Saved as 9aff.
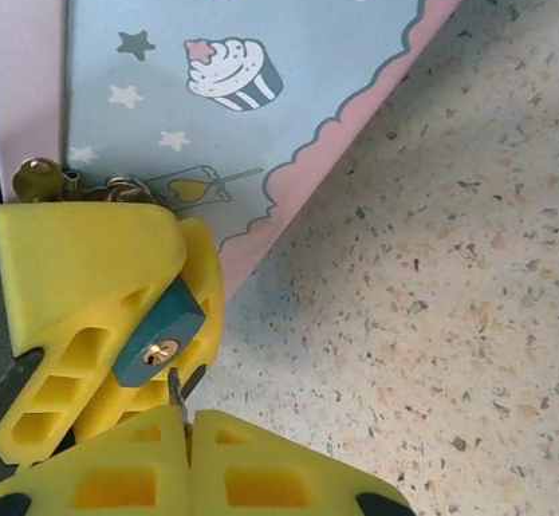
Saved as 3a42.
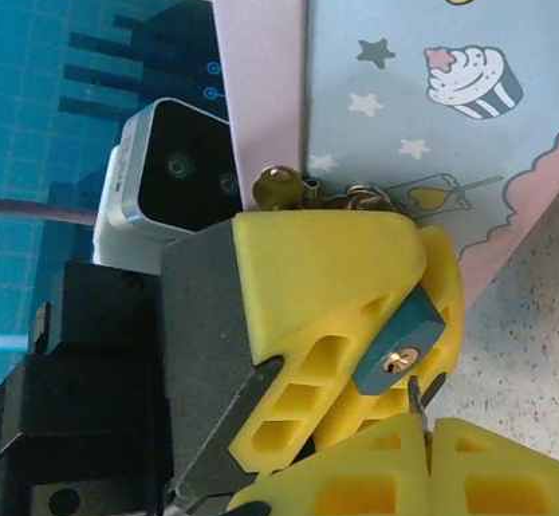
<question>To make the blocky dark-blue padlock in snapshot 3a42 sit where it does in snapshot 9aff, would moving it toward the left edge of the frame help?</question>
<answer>yes</answer>
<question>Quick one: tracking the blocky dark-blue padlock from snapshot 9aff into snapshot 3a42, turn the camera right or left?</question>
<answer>right</answer>
